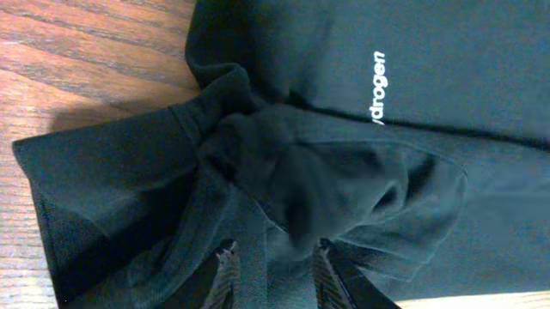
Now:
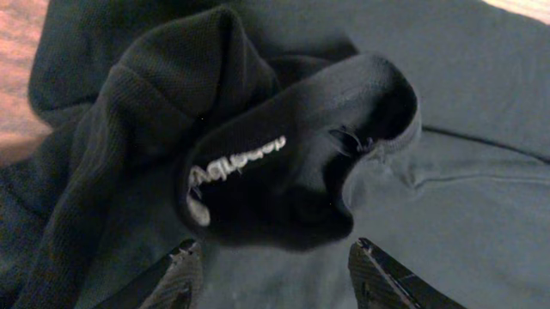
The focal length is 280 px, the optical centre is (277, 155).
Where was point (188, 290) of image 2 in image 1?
on the gripper
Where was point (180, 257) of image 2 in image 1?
on the gripper
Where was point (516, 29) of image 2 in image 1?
out of view
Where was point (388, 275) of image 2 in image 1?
on the gripper
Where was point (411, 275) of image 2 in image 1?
on the gripper
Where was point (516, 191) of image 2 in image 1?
out of view
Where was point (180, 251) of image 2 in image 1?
on the gripper
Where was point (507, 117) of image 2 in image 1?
out of view
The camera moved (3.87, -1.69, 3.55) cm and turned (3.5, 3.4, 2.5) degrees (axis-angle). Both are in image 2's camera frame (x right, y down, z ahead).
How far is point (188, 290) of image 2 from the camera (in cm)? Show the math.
Match in image 1: it moves with the camera, so can't triangulate
Depth by eye ≈ 8.5 cm
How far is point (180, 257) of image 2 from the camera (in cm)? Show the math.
Match in image 1: it moves with the camera, so can't triangulate
Depth by eye ≈ 7.8 cm
